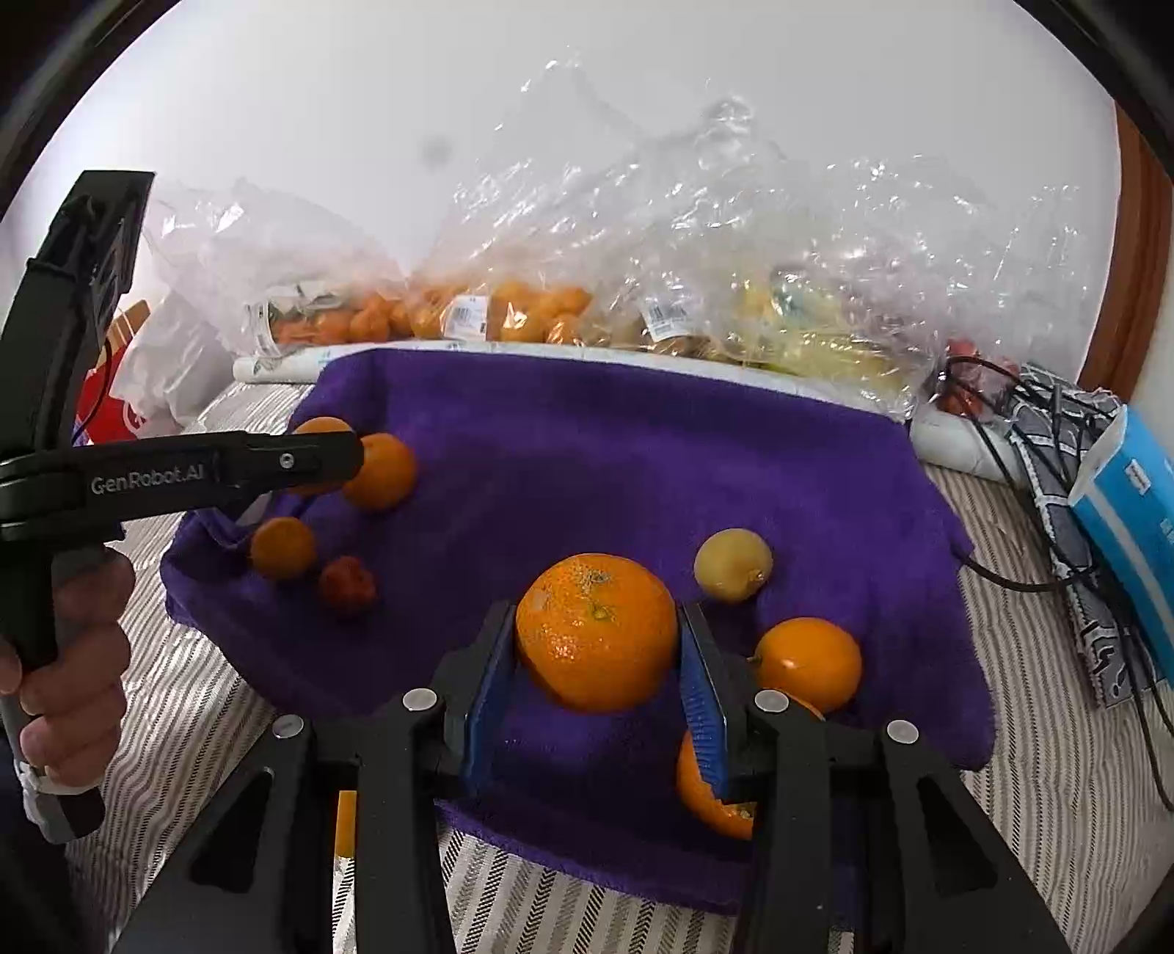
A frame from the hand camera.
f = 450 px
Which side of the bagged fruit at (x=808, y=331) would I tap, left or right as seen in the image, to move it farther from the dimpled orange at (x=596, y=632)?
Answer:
Left.
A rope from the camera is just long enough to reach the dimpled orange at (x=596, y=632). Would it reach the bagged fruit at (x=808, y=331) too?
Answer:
No.
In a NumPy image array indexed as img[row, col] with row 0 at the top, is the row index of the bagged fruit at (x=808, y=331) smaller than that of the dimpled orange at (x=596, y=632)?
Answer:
Yes.
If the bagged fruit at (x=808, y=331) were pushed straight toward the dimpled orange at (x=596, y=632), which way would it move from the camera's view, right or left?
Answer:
Left.
